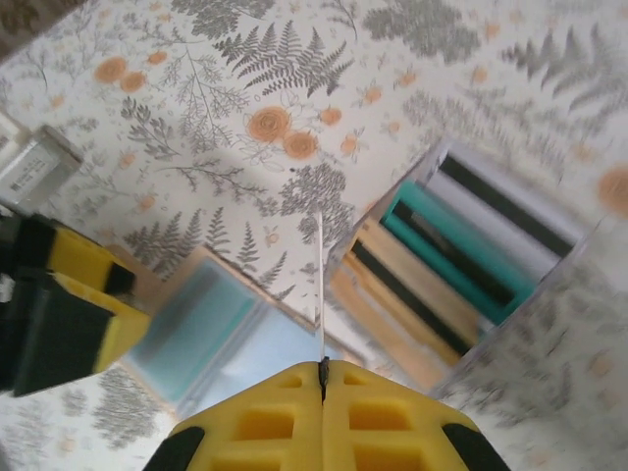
Input: How much distance separates the camera from pixel (129, 58) in millimetres?
Output: 429
Input: How far does the camera sit from pixel (370, 402) in millimetres?
Output: 70
Input: Is pixel (424, 294) further away from the camera than pixel (159, 39)?
Output: No.
Input: Which is nearer in depth, pixel (487, 317) or pixel (179, 416)?
Output: pixel (487, 317)
Input: What is the direct line distance between pixel (424, 294) and pixel (159, 39) in millimetres?
Output: 413
Input: I'd like the distance from the camera to pixel (124, 350). Measure in millimetres.
Output: 218
